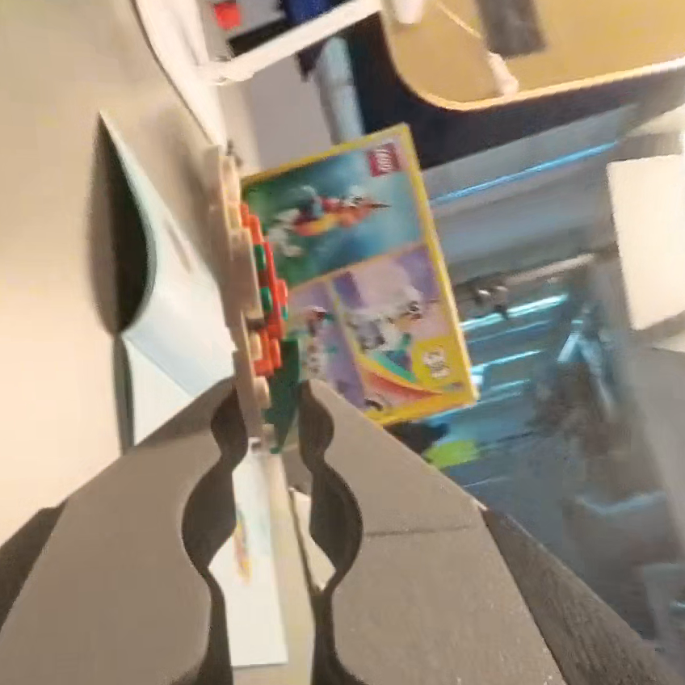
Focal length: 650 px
| closest between point (12, 421) and point (271, 52) | Point (12, 421). |
| further back: point (81, 362) or point (540, 19) | Point (540, 19). |
| closer one (point (258, 189), point (129, 511)) | Point (129, 511). |
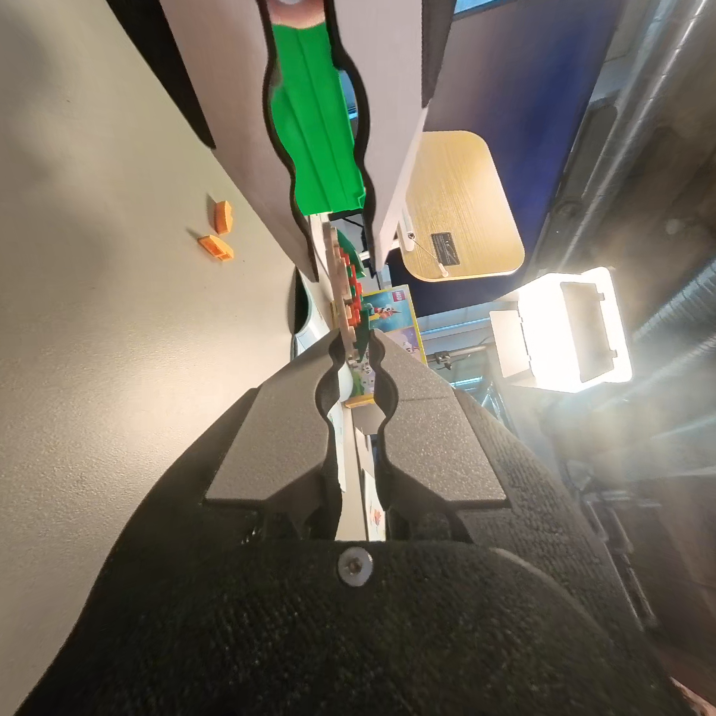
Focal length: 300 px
| closest between point (674, 483) and point (685, 204) | Point (685, 204). |
| further back: point (679, 153) or point (674, 597) | Point (674, 597). |
| closer one (point (710, 220), point (392, 559)) | Point (392, 559). |
